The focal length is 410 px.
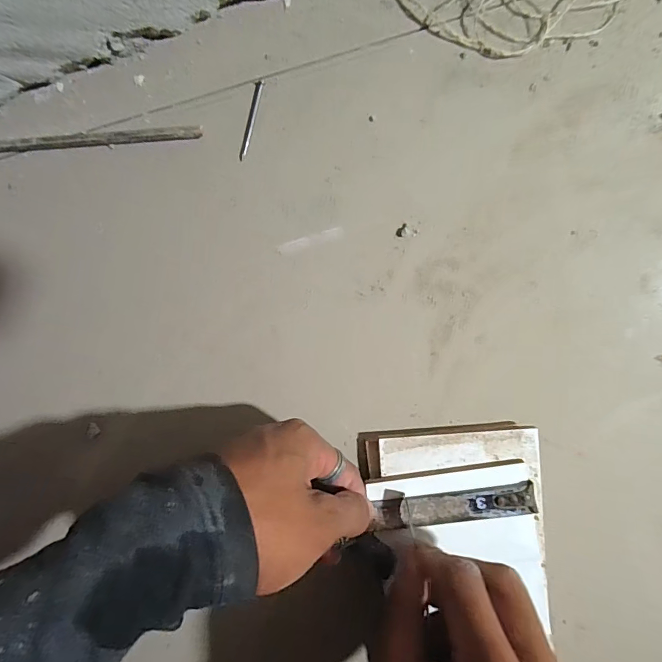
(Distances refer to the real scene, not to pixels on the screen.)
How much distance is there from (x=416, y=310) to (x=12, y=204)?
0.933 ft

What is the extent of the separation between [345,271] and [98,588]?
20.2 centimetres

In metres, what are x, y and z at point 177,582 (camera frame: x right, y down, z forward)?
(-0.058, 0.095, 0.155)

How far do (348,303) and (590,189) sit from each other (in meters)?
0.17

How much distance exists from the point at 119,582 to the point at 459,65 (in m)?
0.31

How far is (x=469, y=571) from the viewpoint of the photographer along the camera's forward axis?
0.20 meters

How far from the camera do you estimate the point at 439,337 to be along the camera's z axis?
0.27 meters

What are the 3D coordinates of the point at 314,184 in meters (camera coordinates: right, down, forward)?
(-0.011, -0.094, 0.264)

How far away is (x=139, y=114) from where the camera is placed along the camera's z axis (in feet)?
0.88

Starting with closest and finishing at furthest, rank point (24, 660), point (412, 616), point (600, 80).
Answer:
point (24, 660) → point (412, 616) → point (600, 80)

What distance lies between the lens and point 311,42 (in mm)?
257

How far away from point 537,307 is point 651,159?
0.11m

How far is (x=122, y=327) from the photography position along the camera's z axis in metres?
0.31

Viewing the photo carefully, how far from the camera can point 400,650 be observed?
20.2 centimetres

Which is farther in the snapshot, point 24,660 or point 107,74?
point 107,74

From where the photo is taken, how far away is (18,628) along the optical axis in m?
0.14

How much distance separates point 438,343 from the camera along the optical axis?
10.62 inches

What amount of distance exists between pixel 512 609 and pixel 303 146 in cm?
27.8

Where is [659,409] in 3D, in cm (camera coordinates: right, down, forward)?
(21.2, 5.1, 26.5)

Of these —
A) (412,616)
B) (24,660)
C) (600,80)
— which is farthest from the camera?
(600,80)

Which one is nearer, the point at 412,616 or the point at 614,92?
the point at 412,616

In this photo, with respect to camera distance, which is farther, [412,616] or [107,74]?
[107,74]

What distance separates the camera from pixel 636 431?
0.27 metres
